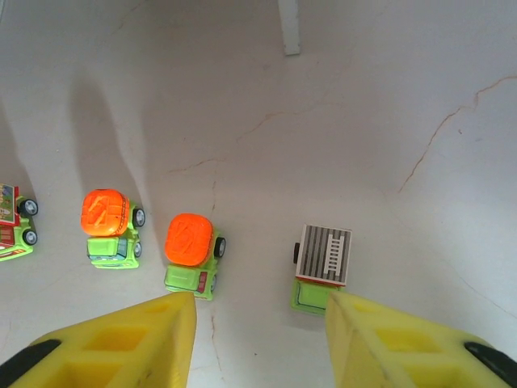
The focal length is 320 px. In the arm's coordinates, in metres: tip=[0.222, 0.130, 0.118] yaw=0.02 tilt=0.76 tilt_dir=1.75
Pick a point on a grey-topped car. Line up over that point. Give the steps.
Grey-topped car: pixel (323, 262)
Spot straight below the gripper: (286, 297)
Gap right in the picture ≈ 0.021 m
Gap up in the picture ≈ 0.019 m
Picture right, in the arm's axes = (cos(yaw), sin(yaw)) = (cos(0.02), sin(0.02)) = (1.000, 0.020)
Picture up, in the arm's axes = (-sin(yaw), cos(yaw)) = (-0.020, 1.000)
Move = gap right × picture right + gap up × picture up = 0.021 × (1.000, 0.020) + 0.019 × (-0.020, 1.000) = (0.021, 0.019) m
Target = tip + move = (0.222, 0.130) + (0.021, 0.019) = (0.243, 0.149) m
Distance to move = √(0.021² + 0.019²) = 0.028 m
Lined up to begin with (within 0.02 m)? 0.028 ≥ 0.02, so no
